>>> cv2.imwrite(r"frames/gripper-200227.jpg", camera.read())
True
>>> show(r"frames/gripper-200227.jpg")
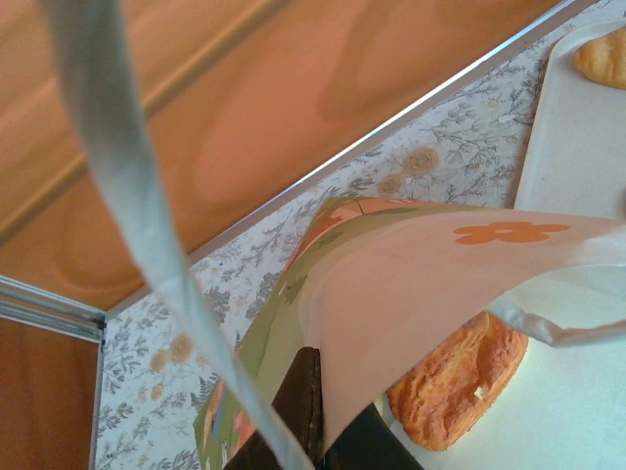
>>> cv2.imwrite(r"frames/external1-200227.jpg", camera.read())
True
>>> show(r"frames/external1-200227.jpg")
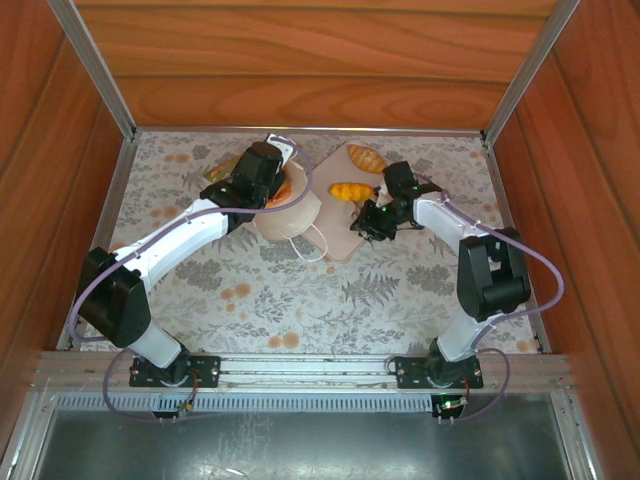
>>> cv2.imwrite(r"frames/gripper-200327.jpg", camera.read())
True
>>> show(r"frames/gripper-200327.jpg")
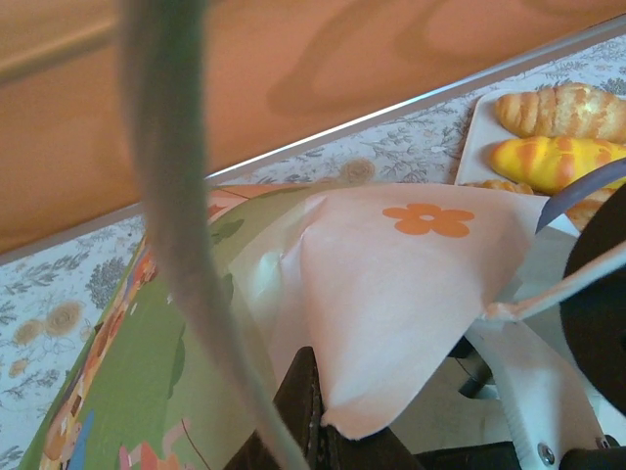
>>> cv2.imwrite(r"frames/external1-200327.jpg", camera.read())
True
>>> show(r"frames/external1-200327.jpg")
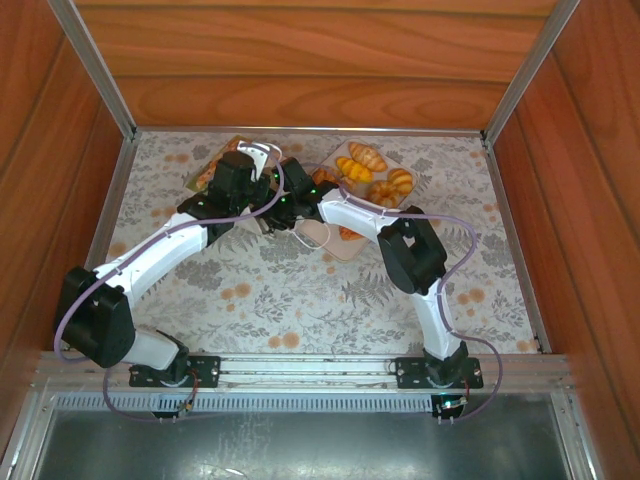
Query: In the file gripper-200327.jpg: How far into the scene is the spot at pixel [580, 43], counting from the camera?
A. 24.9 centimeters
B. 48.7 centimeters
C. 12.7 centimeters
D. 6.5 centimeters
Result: B
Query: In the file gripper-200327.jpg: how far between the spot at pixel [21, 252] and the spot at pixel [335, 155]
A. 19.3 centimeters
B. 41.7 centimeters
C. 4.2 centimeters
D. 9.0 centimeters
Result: B
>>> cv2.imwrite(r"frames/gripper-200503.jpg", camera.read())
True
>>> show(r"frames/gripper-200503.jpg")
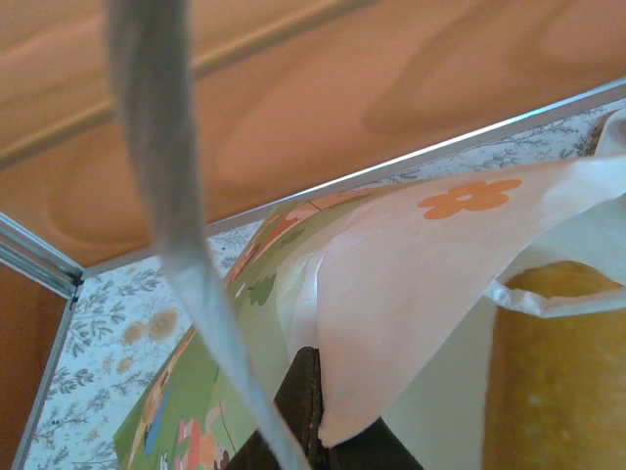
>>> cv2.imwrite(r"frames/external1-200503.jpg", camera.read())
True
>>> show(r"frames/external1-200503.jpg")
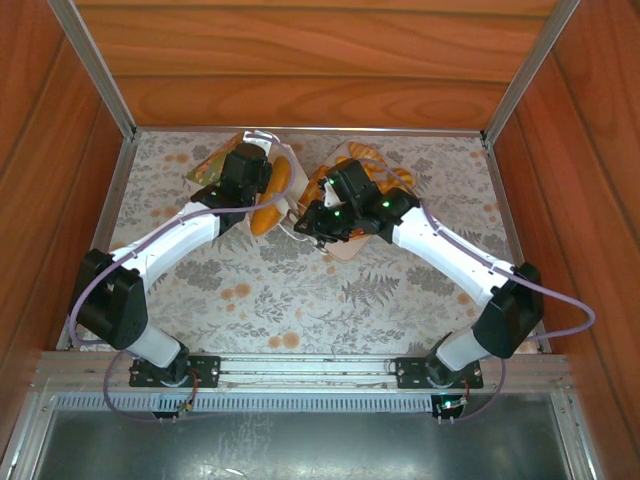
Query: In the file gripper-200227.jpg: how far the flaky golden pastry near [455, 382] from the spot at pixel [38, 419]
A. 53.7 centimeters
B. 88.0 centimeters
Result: A
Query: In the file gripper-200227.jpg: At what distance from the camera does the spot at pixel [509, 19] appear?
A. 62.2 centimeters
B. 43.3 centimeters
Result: B
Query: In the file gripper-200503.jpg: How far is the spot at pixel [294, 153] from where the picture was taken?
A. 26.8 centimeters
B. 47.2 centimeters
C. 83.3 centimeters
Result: B
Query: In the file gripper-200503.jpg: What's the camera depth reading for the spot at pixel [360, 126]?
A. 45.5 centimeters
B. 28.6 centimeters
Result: A
